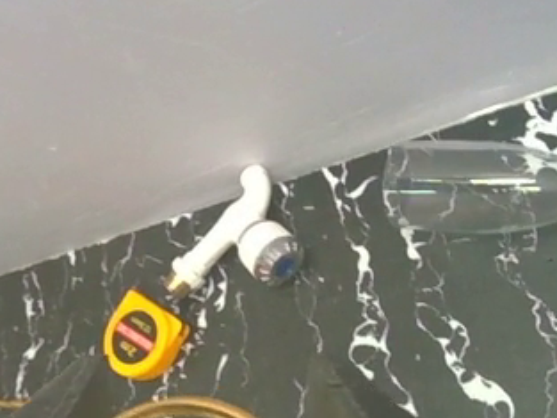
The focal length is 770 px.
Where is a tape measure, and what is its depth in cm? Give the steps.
Pixel: (146, 333)
Edge pixels: (122, 374), (162, 304)
Apparent size = √((162 - 122)² + (374 - 304)²) = 81 px
Real size ≈ 5.8 cm
Depth = focal length × real size / apparent size = 770 × 5.8 / 81 = 55.1 cm
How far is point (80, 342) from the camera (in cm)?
60.9
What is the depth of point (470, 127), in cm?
50.1
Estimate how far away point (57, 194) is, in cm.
56.8
